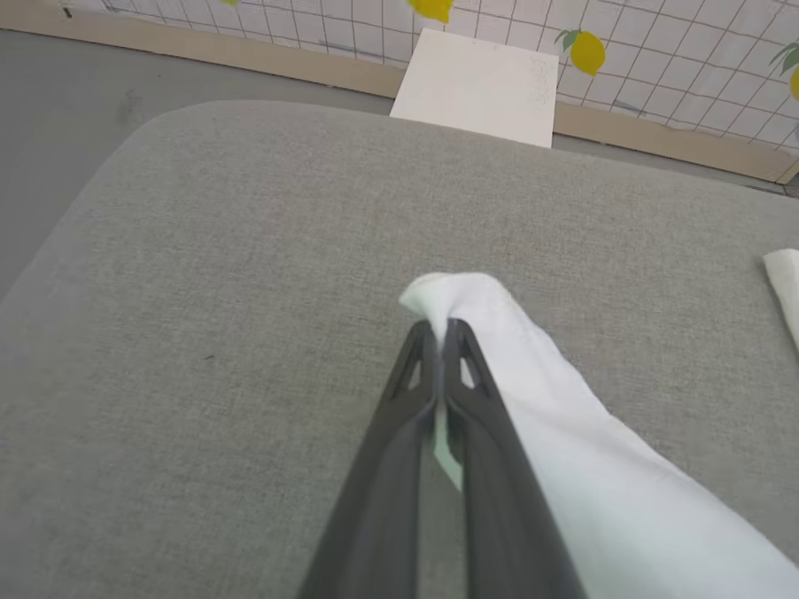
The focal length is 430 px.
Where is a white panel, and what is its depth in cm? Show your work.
Pixel: (480, 83)
Edge pixels: (405, 71), (556, 102)
Span in the image = √((556 − 405)² + (102 − 71)²) = 154 px
Physical span ≈ 22.3 cm
Distance = focal length × physical span ÷ span in the image = 430 × 22.3 ÷ 154 = 62.3 cm
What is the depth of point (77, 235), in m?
0.220
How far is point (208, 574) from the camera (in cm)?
14.4
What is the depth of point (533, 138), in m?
0.577
